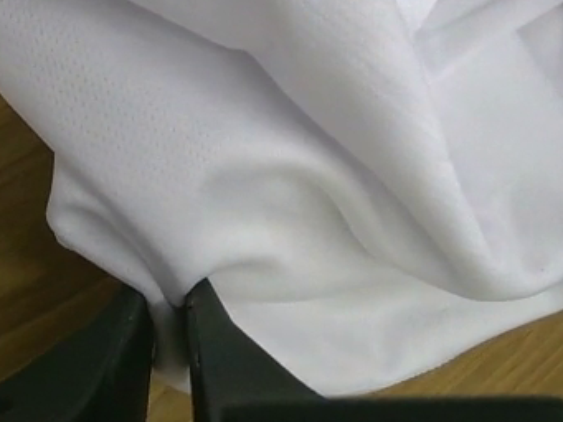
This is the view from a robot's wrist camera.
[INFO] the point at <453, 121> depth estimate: 17.3 centimeters
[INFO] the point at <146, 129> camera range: 12.2 centimeters
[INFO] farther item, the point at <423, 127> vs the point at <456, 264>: the point at <456, 264>
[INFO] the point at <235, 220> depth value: 13.7 centimeters
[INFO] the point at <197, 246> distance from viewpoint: 13.3 centimeters
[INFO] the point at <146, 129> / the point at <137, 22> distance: 2.0 centimeters
